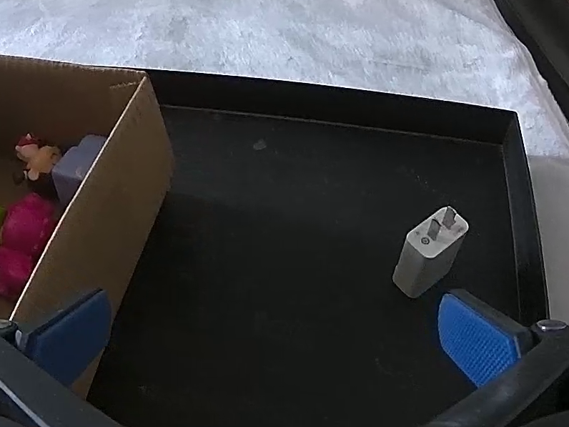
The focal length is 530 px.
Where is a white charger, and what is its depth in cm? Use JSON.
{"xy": [431, 252], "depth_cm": 26.7}
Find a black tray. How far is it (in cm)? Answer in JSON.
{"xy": [330, 194], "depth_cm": 35.0}
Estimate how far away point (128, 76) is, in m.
0.291
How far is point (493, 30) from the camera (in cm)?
49.2
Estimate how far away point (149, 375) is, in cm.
26.1
